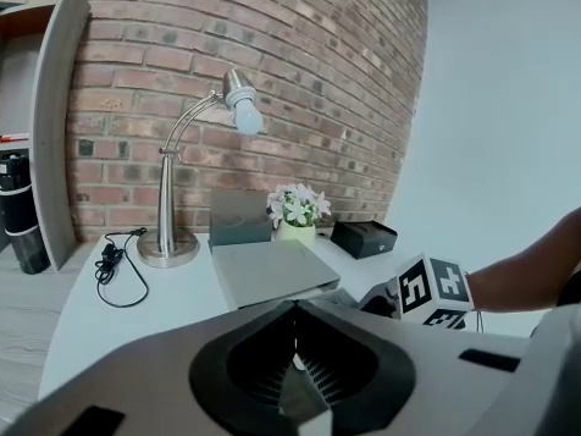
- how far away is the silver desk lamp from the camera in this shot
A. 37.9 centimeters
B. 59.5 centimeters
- A
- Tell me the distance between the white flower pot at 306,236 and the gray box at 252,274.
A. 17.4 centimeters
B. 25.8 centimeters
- B
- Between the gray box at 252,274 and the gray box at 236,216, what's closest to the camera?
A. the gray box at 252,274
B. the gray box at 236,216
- A
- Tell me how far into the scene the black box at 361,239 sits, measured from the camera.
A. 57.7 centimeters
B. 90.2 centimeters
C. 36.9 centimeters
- A
